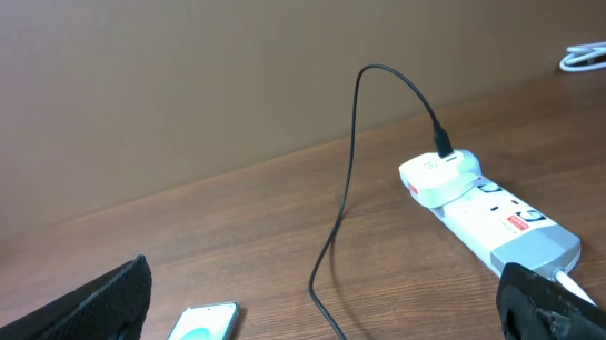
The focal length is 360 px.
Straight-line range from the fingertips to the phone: 31.1 centimetres.
